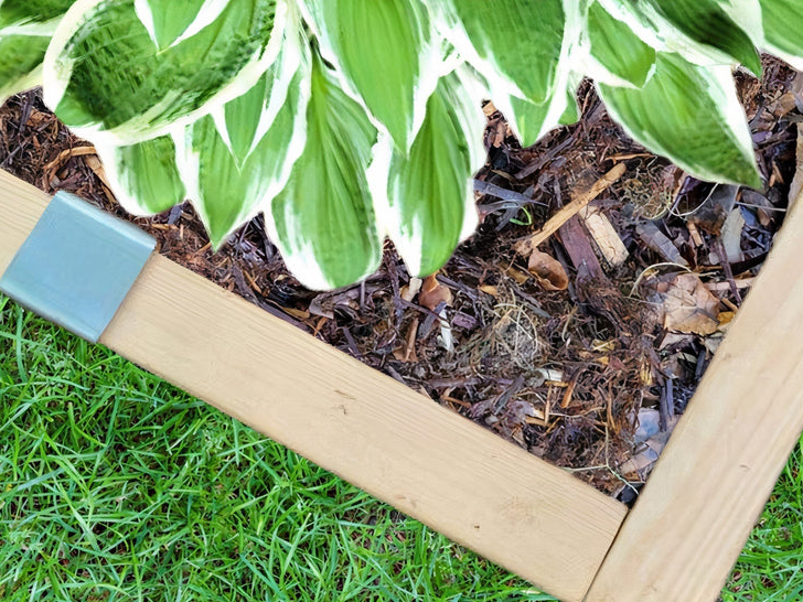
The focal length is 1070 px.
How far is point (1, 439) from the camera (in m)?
0.663
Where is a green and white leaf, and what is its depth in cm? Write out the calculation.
Pixel: (329, 193)
Endpoints: (320, 60), (324, 288)
Apparent span = sqrt((324 - 320)^2 + (288 - 60)^2) = 228 px
True span: about 9.1 cm
Depth = focal length * true span / apparent span = 1070 * 9.1 / 228 = 42.7 cm
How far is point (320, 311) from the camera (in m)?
0.515
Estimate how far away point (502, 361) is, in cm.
52.4
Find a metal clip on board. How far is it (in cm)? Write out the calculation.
Pixel: (77, 266)
Endpoints: (21, 304), (134, 226)
Apparent span = sqrt((134 - 21)^2 + (304 - 226)^2) = 137 px
True span: about 5.9 cm
Depth = focal length * true span / apparent span = 1070 * 5.9 / 137 = 46.1 cm
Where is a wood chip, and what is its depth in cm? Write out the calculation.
Pixel: (570, 210)
Endpoints: (520, 253), (624, 165)
Apparent span = sqrt((624 - 520)^2 + (253 - 165)^2) = 136 px
True span: about 6.6 cm
Depth = focal length * true span / apparent span = 1070 * 6.6 / 136 = 51.9 cm
